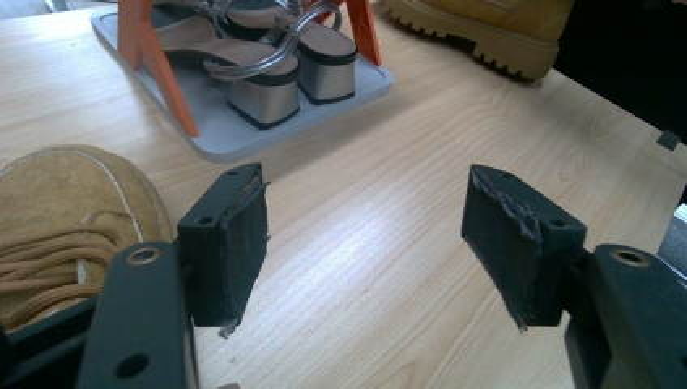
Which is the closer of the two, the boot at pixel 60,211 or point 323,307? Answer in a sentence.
Of the boot at pixel 60,211 and point 323,307, nearest the camera position is the boot at pixel 60,211.
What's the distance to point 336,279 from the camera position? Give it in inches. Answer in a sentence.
Along the camera's viewing axis, point 336,279 is 9.9 inches out.
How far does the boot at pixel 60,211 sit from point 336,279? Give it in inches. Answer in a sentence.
The 3D distance between point 336,279 and the boot at pixel 60,211 comes to 6.5 inches.
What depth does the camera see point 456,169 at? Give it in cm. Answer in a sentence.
From the viewpoint of this photo, point 456,169 is 35.0 centimetres away.
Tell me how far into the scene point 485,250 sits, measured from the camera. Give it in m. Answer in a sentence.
Point 485,250 is at a depth of 0.099 metres.
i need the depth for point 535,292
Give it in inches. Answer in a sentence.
Point 535,292 sits 3.1 inches from the camera.
